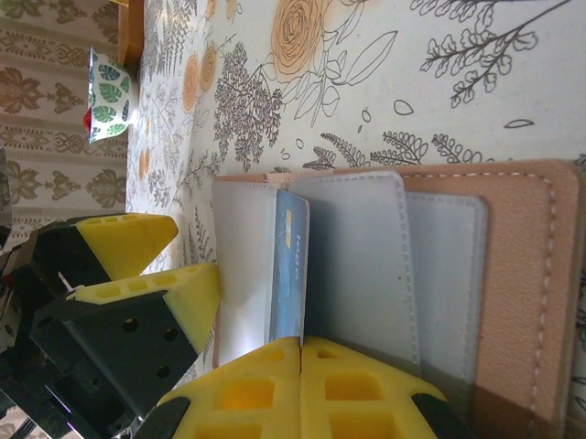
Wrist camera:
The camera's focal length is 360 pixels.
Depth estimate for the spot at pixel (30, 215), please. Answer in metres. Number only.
0.566
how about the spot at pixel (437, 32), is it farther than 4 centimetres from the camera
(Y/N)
Y
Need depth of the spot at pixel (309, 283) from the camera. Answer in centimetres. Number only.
11.9
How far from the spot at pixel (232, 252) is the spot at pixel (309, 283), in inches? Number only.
2.7
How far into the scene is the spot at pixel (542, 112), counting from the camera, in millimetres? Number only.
62
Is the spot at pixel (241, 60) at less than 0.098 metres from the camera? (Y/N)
N
